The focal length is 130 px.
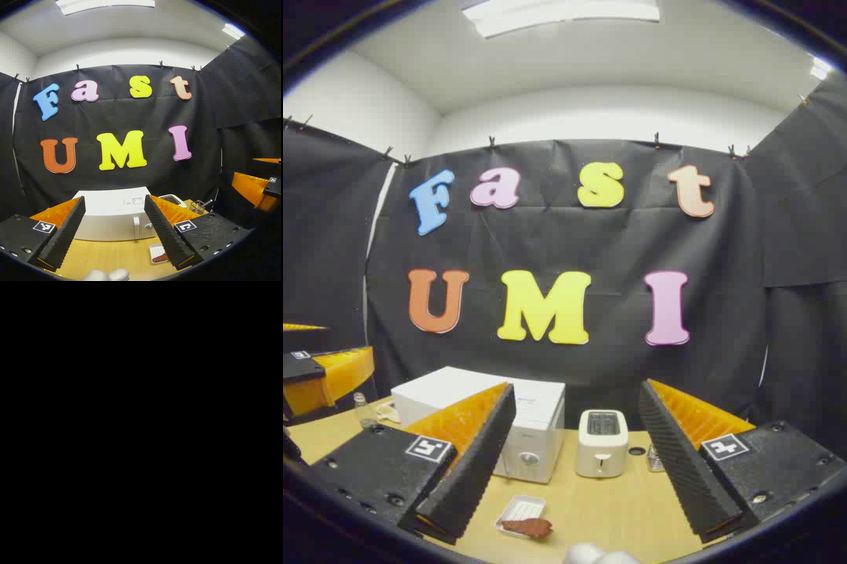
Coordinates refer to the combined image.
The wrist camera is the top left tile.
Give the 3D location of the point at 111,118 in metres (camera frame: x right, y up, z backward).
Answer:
(-0.210, 0.182, -0.883)

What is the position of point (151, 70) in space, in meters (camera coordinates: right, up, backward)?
(0.140, 0.747, -1.010)

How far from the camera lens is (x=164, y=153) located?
91.2cm

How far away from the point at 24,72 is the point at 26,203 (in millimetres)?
1497

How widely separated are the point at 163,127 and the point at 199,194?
28.27 inches

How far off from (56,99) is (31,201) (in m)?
1.012

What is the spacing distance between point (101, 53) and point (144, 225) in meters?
1.565

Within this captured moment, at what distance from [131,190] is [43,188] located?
68.9cm

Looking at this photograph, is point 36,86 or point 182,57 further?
point 182,57

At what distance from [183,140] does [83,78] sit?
1016 millimetres

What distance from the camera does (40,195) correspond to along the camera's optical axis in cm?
64.4

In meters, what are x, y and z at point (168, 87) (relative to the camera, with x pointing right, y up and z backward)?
(0.263, 0.523, -0.997)

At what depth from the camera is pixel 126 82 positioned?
93.7 cm

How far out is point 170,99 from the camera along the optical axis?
0.975 meters

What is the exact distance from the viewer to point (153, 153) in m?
0.913

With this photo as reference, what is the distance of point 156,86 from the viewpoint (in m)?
0.995

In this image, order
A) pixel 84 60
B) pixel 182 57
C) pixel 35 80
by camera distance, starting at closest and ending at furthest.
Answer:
pixel 35 80, pixel 84 60, pixel 182 57

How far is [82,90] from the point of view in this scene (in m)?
0.853

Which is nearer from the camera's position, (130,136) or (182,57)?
(130,136)

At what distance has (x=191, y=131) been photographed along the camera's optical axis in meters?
0.962

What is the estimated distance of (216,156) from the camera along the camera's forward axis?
91.0 centimetres

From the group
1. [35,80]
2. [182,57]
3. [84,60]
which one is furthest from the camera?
[182,57]
